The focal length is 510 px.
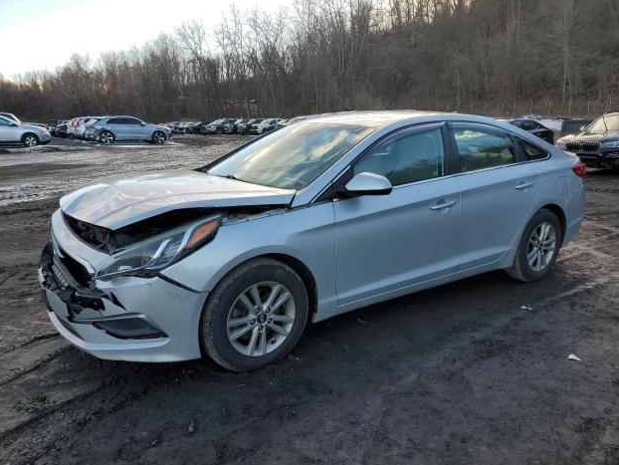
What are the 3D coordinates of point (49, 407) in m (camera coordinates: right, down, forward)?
(-1.52, 1.02, 2.96)

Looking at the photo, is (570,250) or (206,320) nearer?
(206,320)

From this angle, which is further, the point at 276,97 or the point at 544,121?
the point at 276,97

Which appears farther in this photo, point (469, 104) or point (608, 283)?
point (469, 104)

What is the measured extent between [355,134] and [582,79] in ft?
207

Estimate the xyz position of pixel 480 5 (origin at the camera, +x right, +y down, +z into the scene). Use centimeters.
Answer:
(2572, -3419, 7658)

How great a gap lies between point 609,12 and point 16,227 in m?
74.7

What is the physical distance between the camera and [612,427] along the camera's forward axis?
9.17ft

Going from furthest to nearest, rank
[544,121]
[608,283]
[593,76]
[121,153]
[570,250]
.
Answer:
1. [593,76]
2. [544,121]
3. [121,153]
4. [570,250]
5. [608,283]

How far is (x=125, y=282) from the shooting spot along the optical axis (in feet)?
9.56

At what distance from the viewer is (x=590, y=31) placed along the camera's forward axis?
60340 mm

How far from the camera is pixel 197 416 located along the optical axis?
289 centimetres

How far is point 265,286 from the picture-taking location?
331 cm

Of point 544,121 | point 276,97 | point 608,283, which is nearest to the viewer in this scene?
point 608,283

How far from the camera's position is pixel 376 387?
3189 mm

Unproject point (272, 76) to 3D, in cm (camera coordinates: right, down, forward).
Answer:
(-569, -2383, 7745)

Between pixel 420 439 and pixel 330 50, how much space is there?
61.2 m

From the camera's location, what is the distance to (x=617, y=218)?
790 cm

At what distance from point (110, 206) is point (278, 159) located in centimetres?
144

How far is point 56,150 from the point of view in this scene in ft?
84.8

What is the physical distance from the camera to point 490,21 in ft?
247

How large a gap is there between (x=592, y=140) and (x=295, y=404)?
12885 mm

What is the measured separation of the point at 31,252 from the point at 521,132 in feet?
19.6
